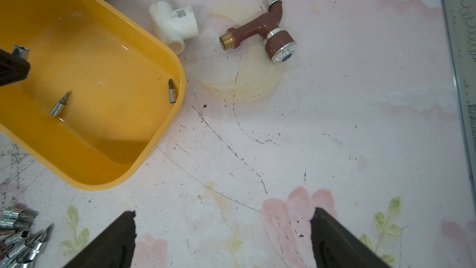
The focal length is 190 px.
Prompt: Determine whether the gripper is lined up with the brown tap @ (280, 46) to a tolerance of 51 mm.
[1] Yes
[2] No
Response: [2] No

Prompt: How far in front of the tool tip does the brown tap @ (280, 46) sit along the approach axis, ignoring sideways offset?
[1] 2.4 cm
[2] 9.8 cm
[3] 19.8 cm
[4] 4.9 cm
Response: [3] 19.8 cm

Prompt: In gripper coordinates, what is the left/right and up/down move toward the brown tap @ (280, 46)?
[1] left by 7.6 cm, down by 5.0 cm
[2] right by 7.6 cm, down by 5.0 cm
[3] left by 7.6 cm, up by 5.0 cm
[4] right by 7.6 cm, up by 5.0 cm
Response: [4] right by 7.6 cm, up by 5.0 cm

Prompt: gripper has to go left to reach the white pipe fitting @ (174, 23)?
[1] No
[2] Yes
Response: [2] Yes

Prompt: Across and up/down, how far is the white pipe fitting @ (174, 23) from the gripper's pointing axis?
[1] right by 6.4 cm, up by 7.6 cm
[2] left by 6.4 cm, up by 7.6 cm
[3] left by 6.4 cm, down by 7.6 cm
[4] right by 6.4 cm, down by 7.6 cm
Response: [2] left by 6.4 cm, up by 7.6 cm

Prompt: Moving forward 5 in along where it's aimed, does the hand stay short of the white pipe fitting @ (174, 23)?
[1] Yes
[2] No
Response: [1] Yes

